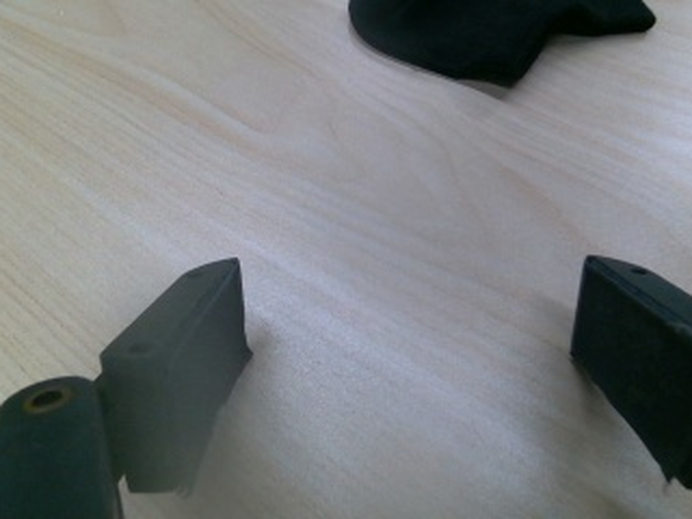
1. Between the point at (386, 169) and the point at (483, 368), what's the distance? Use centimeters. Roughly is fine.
around 6 cm
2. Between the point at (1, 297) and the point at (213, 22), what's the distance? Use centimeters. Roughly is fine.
around 11 cm
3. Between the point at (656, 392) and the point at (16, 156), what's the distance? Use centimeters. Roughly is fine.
around 16 cm
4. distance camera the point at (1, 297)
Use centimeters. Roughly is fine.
around 12 cm
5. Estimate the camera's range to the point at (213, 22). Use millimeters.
around 166 mm
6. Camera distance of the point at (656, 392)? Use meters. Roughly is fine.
around 0.07 m
